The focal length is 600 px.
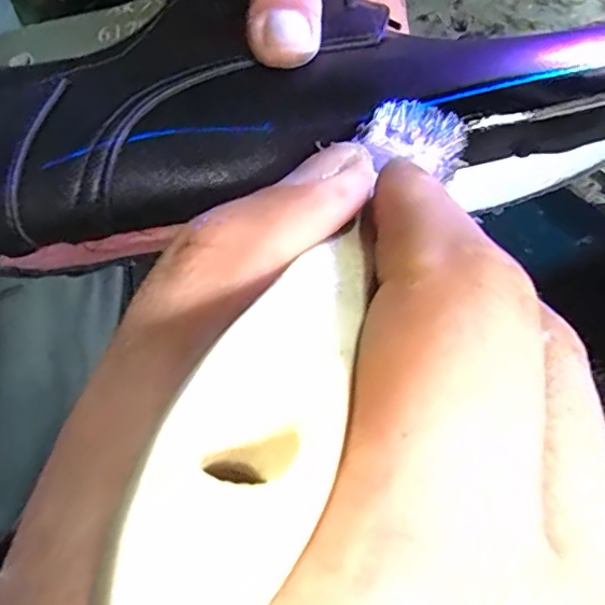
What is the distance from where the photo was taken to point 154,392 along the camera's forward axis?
3.46 inches

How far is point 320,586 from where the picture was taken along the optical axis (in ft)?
0.20

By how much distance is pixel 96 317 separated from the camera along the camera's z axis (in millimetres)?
374

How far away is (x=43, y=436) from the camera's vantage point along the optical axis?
0.36 metres

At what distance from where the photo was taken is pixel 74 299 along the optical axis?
0.36 meters

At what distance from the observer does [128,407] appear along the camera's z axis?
3.46 inches

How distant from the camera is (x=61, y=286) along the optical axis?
348 mm
